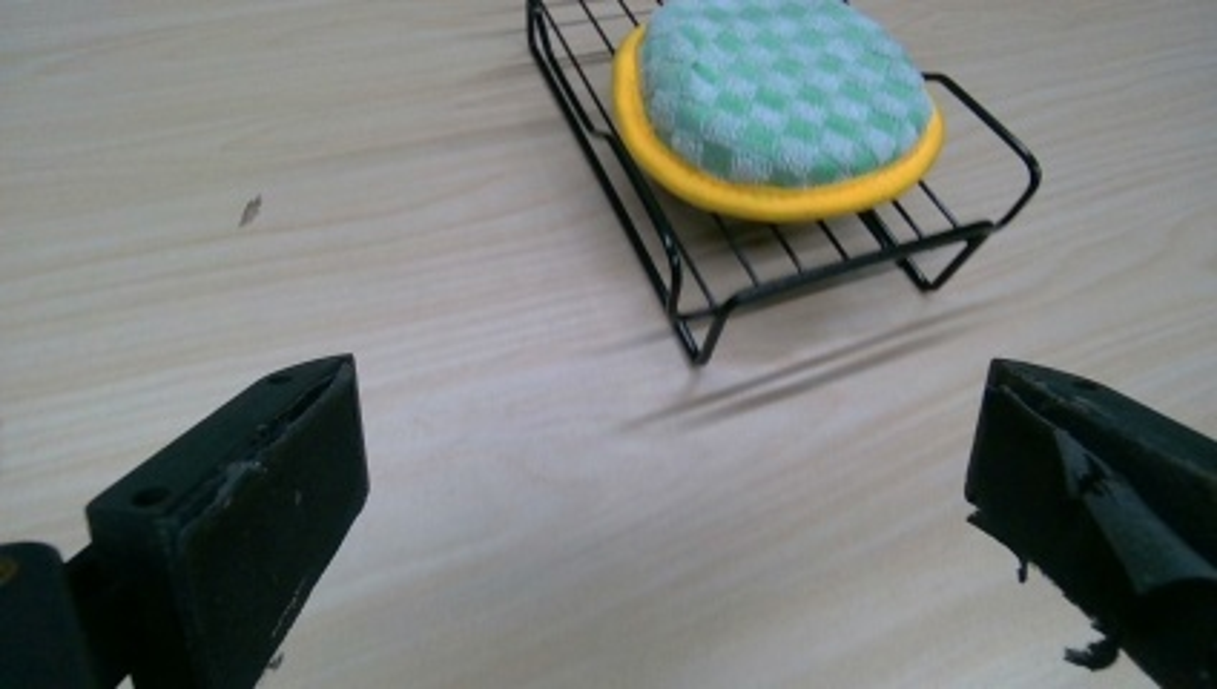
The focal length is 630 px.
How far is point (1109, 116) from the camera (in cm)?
32.9
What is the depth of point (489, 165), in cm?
27.0
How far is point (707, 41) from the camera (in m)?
0.221
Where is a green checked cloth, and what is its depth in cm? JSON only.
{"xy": [785, 87], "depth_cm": 21.4}
